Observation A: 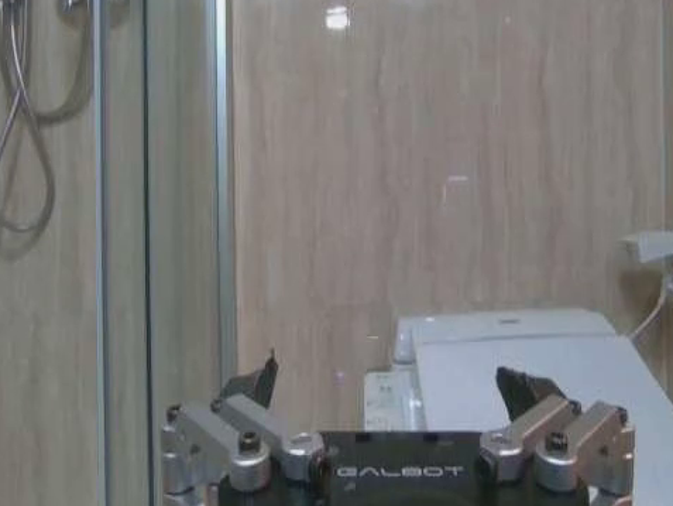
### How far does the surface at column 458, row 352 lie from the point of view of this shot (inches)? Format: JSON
{"answer_in": 29.3}

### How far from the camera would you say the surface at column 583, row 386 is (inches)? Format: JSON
{"answer_in": 27.0}

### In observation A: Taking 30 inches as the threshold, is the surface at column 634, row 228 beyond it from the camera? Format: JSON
{"answer": true}

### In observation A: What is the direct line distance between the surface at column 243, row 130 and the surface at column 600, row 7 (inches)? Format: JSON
{"answer_in": 36.2}

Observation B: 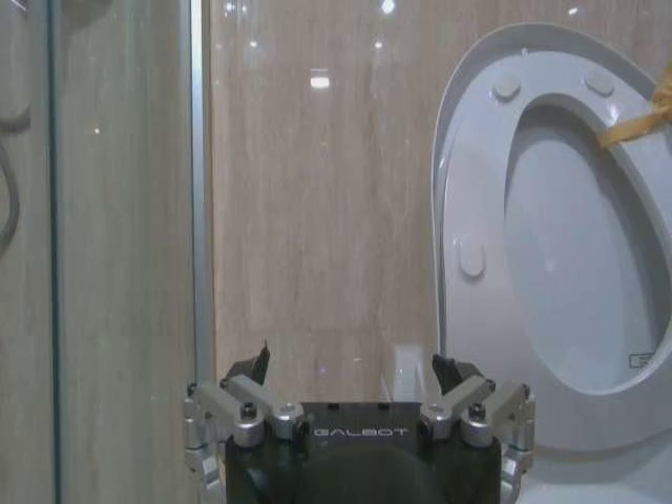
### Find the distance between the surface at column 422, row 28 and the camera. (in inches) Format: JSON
{"answer_in": 30.5}

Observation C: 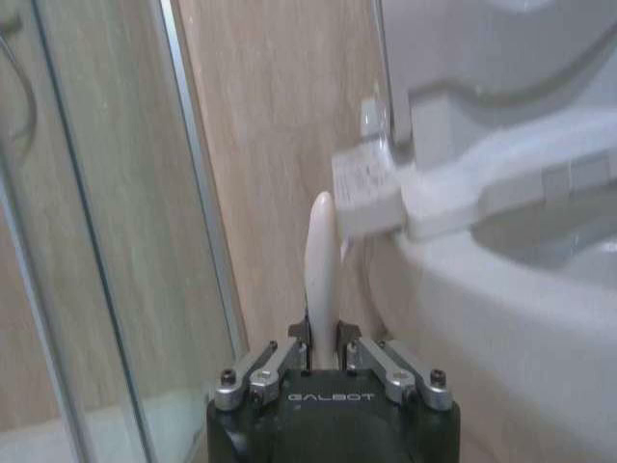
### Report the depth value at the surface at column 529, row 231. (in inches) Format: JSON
{"answer_in": 14.4}

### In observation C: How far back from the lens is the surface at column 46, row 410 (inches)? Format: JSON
{"answer_in": 32.7}

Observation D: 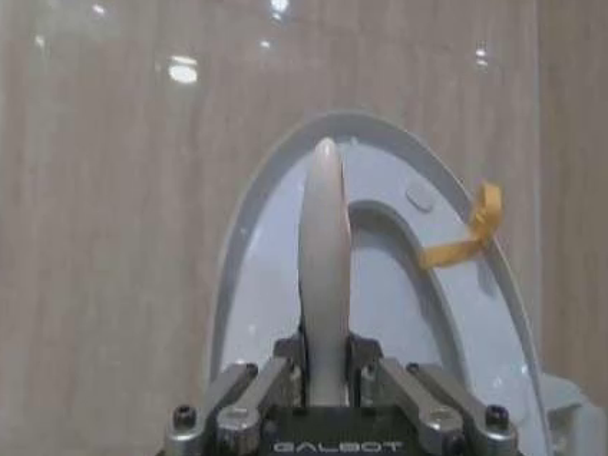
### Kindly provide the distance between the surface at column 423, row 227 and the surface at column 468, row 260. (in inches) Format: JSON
{"answer_in": 2.5}

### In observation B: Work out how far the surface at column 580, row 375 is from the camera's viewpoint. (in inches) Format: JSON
{"answer_in": 17.6}

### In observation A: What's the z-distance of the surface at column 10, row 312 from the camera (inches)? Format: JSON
{"answer_in": 42.2}

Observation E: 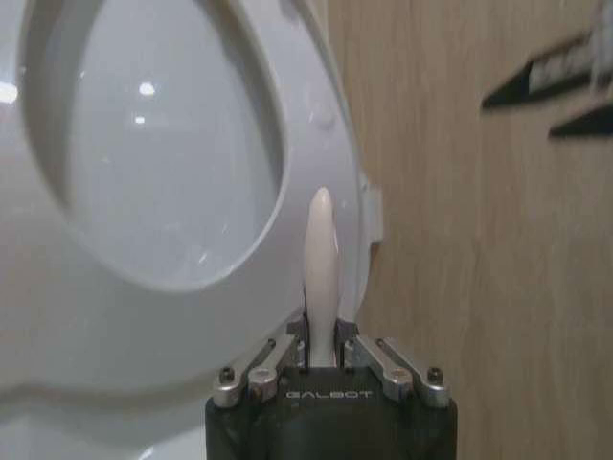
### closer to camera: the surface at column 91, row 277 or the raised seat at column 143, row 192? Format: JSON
{"answer": "surface at column 91, row 277"}

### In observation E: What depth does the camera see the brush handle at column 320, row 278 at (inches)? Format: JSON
{"answer_in": 7.3}

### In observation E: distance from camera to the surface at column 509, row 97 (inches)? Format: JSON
{"answer_in": 8.3}

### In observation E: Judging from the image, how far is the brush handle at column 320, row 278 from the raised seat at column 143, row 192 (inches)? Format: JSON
{"answer_in": 7.8}

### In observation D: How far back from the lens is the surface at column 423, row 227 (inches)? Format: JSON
{"answer_in": 23.1}

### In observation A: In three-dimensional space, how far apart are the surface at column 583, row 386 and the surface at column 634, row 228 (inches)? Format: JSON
{"answer_in": 21.6}

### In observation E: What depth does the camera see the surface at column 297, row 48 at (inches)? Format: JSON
{"answer_in": 14.1}

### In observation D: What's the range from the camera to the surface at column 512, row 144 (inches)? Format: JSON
{"answer_in": 39.2}

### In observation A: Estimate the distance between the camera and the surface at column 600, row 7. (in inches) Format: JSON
{"answer_in": 43.1}

